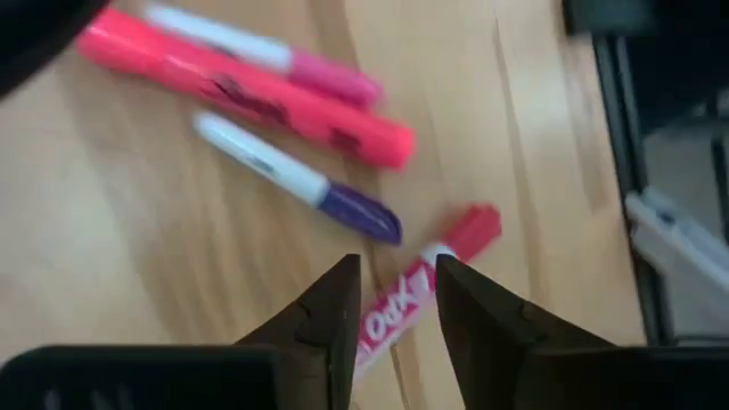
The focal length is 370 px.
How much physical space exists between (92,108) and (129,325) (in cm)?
7.7

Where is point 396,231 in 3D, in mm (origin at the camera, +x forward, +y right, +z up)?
(150, 12, -9)

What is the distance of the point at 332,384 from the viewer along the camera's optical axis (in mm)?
62

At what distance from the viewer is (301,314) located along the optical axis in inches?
2.69

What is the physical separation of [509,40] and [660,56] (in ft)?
0.315

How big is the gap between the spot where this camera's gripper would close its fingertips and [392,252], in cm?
4.9

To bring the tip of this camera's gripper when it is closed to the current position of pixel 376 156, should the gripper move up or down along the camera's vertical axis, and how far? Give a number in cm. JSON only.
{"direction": "up", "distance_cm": 3.9}

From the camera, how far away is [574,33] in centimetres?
17.9

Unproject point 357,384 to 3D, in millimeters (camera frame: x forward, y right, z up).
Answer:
(156, -4, -74)

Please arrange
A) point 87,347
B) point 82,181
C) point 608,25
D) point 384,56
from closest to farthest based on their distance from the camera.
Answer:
point 87,347 < point 82,181 < point 384,56 < point 608,25

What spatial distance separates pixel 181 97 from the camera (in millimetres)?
134

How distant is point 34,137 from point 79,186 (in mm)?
20

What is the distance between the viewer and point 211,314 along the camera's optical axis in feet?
0.454

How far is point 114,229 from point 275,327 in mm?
98

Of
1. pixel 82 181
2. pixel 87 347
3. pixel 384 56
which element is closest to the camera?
pixel 87 347

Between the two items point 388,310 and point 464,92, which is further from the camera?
point 464,92

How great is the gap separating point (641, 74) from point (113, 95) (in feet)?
0.814

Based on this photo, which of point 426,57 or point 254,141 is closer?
point 254,141

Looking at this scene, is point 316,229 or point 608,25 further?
point 608,25

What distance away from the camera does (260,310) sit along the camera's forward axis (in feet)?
0.471

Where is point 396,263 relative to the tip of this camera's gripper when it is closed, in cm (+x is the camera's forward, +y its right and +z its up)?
(5.0, 0.3, -0.5)

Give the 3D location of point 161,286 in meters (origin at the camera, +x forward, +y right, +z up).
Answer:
(0.133, -0.075, -0.028)

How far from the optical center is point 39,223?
122 millimetres

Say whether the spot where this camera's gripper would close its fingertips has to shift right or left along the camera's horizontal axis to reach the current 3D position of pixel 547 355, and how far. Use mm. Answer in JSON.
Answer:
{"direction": "right", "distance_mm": 16}

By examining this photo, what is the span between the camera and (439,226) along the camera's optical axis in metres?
0.165

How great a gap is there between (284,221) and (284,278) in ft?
0.074

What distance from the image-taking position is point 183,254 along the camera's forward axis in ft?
0.443
